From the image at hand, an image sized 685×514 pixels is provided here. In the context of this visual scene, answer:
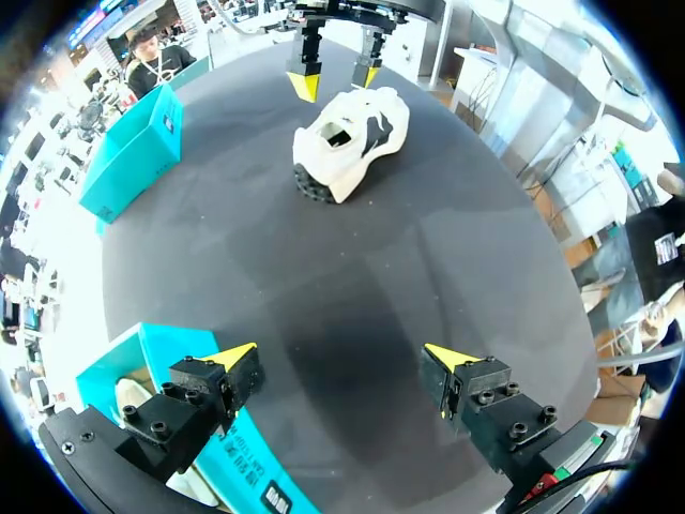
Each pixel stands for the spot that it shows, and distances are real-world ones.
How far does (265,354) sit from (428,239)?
28.6 cm

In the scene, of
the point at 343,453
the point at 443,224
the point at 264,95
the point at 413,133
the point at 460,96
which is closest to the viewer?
the point at 343,453

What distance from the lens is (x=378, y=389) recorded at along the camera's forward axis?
10.29 inches

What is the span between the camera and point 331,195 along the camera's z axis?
334 mm

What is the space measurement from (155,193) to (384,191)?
0.508 metres

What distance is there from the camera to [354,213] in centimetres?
33.7

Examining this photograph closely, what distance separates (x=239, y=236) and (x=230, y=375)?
0.972ft

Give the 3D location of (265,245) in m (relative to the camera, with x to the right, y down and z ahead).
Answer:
(-0.112, -0.024, 0.327)

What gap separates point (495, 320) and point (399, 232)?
20.3 cm

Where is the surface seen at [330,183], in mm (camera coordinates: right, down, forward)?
(-16, -115, 319)

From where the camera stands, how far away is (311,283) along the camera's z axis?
307 mm

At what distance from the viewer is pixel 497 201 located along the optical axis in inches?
13.34

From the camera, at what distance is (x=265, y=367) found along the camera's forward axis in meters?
0.274

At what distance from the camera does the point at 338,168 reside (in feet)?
1.003

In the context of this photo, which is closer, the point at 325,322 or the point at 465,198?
the point at 325,322

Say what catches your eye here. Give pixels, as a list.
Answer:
- shoe (348,140)

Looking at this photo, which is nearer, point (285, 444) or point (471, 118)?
point (285, 444)

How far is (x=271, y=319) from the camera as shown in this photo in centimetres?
29.4
